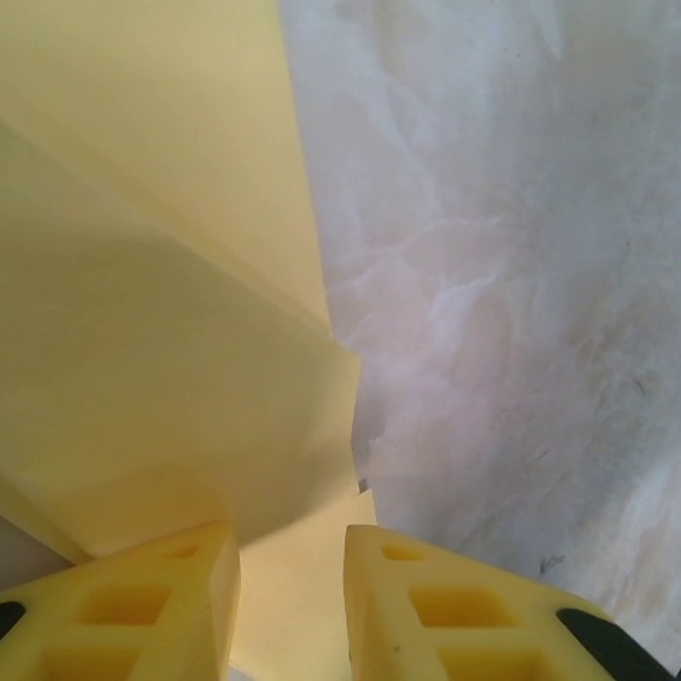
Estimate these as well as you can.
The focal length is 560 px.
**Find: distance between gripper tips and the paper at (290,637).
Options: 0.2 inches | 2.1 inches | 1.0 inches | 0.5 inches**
1.0 inches

